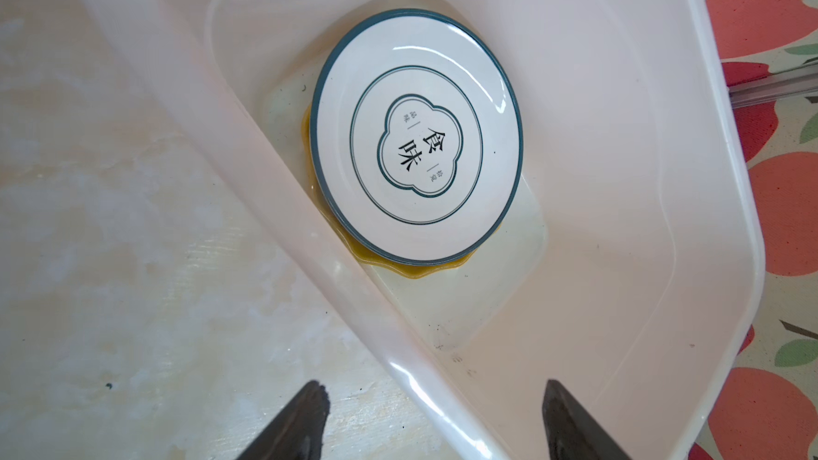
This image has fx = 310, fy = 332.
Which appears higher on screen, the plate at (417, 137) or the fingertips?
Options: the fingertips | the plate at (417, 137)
the plate at (417, 137)
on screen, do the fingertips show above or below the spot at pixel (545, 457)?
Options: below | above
above
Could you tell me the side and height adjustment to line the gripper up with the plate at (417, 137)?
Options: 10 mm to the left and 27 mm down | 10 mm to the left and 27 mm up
10 mm to the left and 27 mm up
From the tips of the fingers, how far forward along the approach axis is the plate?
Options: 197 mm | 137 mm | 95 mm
197 mm
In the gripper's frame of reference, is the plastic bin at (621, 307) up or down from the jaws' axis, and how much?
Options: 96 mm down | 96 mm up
96 mm down
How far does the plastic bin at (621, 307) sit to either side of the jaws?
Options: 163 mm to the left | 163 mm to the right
163 mm to the right
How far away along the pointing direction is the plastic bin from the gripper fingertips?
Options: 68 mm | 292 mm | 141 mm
141 mm
